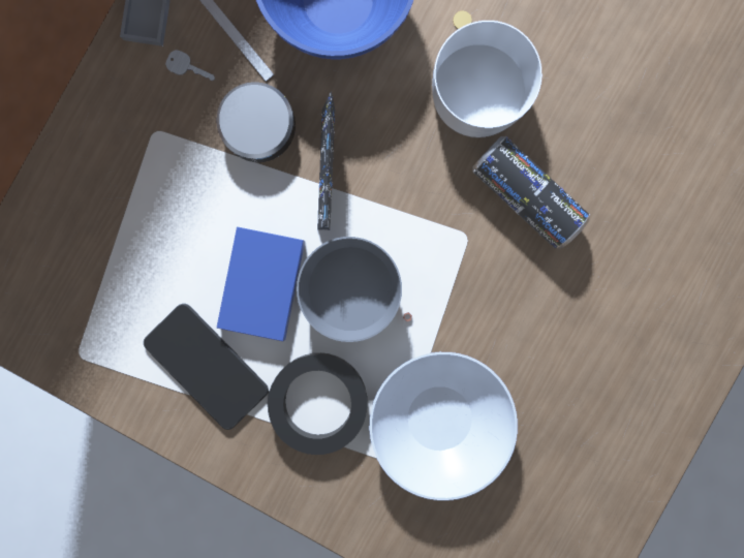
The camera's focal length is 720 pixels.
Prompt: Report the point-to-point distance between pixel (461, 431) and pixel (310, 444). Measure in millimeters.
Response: 173

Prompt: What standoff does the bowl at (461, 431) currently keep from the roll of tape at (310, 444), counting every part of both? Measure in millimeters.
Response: 12

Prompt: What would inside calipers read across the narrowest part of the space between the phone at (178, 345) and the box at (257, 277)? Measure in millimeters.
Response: 8

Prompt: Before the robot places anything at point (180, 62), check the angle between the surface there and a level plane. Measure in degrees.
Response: 0

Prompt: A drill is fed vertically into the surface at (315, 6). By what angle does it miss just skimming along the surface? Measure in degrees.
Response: 90

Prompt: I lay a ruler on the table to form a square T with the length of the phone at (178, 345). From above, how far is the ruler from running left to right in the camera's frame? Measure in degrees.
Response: 49

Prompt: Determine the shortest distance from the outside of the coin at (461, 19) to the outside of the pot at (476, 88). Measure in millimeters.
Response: 20

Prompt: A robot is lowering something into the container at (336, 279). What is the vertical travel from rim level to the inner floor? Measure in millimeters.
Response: 50

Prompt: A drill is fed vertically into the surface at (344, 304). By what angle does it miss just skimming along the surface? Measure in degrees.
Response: 90

